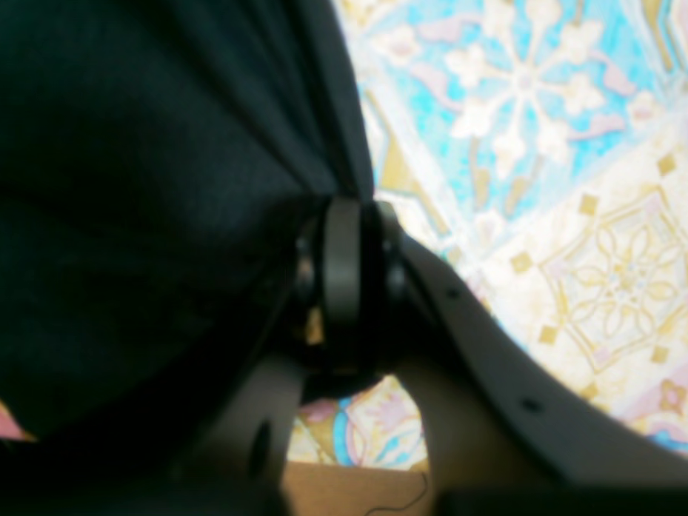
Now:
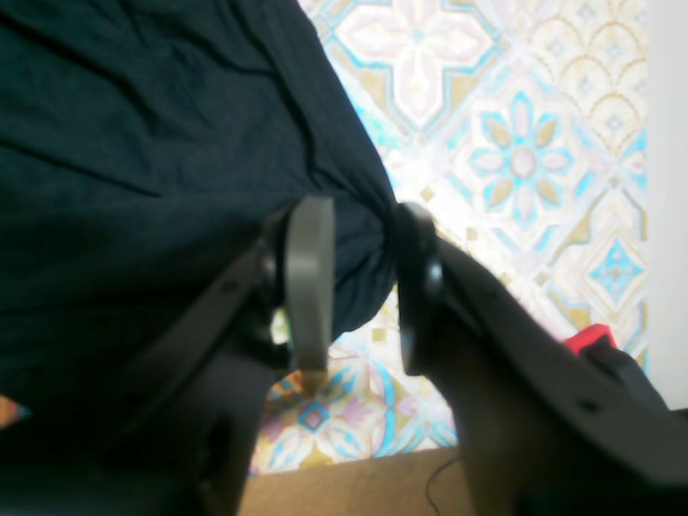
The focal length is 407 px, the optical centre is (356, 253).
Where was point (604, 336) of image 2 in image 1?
out of view
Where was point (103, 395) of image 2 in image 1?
on the gripper
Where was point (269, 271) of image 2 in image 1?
on the gripper
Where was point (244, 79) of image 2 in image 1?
out of view
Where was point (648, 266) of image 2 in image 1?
out of view
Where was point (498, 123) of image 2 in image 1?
out of view
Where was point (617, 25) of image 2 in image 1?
out of view
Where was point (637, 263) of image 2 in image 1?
out of view
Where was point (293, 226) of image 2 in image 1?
moved
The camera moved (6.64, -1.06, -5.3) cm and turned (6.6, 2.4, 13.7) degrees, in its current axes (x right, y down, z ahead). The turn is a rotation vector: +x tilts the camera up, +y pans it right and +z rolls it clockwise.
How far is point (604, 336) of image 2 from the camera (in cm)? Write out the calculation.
Match in image 1: out of view, so can't triangulate
Depth ≈ 24.5 cm
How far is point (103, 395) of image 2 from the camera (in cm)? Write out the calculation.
Match in image 1: it moves with the camera, so can't triangulate
Depth ≈ 5.7 cm
